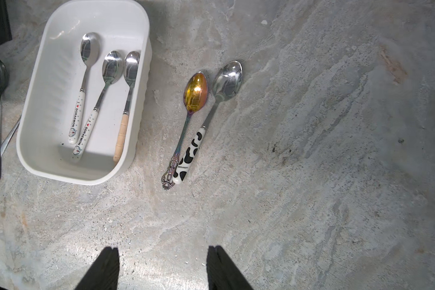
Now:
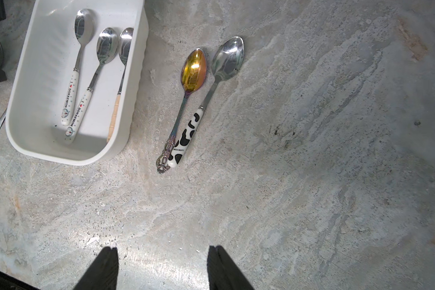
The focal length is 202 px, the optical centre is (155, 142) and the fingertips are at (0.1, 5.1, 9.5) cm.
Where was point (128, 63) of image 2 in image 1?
[136, 85]
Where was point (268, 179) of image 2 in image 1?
[268, 193]
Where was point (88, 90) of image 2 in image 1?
[95, 110]
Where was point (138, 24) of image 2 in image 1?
[144, 49]
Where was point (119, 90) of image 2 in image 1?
[125, 109]
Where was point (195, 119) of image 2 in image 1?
[197, 138]
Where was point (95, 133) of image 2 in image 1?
[101, 152]
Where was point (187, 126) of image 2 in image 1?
[191, 144]
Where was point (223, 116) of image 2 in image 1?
[224, 134]
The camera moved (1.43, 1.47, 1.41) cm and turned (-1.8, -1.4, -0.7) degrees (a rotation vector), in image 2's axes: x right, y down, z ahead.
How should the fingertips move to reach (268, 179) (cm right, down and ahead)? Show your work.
Match in image 1: (268, 193)
Lens distortion: small
With the camera's turn undone = (268, 193) rotated by (1.8, 1.4, 0.7) degrees = (273, 188)
Parallax in y = 188 - 179 = 9 px, too small to triangulate
Depth ~ 24.6 cm
Right of the camera ~ 13.8 cm
Down from the camera ~ 4.1 cm
From the fingertips = (right, down, depth) - fingertips = (13.8, 4.1, 24.6) - (0.1, 5.1, 9.5) = (13.7, -1.0, 15.1) cm
Between the fingers? no
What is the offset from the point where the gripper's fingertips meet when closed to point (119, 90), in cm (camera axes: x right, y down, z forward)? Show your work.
Match in image 1: (125, 109)
Lens distortion: small
With the camera's turn undone = (125, 109) rotated by (1.8, 1.4, 0.7) degrees = (130, 102)
Parallax in y = 102 - 90 = 12 px
Pixels from centre = 102 - 142 = -40 px
Depth = (focal length * move down - pixels from centre * move ahead) / parallax = (202 * 1.47 - (-40) * 1.41) / 12 = (296.94 - (-56.4)) / 12 = 353.34 / 12 = 29.4 cm
Right of the camera ~ -5.3 cm
Down from the camera ~ -7.2 cm
From the fingertips = (right, down, depth) - fingertips = (-5.3, -7.2, 29.4) - (0.1, 5.1, 9.5) = (-5.4, -12.3, 19.9) cm
Between the fingers? no
